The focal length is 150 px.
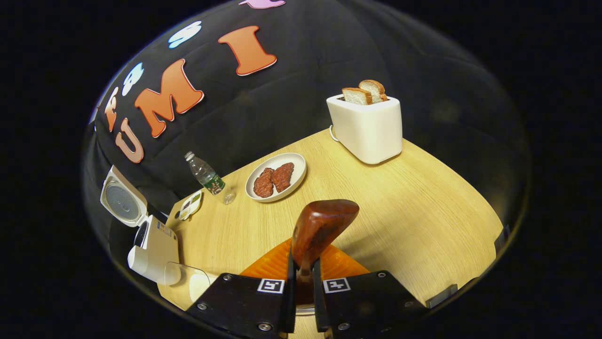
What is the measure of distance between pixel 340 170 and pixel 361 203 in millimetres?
127

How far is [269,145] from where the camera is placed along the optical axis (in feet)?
2.02

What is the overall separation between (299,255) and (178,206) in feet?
2.90

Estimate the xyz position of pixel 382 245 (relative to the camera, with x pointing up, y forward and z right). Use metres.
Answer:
(-0.136, 0.196, 0.133)

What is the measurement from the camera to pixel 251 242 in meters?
0.30

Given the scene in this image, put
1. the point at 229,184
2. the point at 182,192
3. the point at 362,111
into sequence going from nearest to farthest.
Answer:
1. the point at 362,111
2. the point at 229,184
3. the point at 182,192

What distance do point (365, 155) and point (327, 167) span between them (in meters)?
0.11

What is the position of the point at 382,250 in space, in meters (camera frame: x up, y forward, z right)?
(-0.144, 0.188, 0.130)

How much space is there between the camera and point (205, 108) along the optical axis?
44.6 centimetres

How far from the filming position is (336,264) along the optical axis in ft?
0.30

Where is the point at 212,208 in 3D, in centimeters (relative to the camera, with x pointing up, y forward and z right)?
(-14.8, 46.7, -33.1)

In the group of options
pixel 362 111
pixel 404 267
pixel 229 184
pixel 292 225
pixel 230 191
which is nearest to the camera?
pixel 404 267

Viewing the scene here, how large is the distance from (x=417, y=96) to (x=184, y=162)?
1147 millimetres

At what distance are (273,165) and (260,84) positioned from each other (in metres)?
0.35

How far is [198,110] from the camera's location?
0.44 meters

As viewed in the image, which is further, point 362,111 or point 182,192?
point 182,192

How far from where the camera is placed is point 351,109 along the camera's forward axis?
0.28 m

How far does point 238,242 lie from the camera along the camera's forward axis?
12.18 inches

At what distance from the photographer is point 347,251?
214 mm

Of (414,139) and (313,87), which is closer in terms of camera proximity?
(313,87)

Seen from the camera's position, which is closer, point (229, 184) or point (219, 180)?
point (219, 180)

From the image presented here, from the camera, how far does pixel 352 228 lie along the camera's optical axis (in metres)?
0.25

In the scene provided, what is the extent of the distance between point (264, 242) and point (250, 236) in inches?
1.88
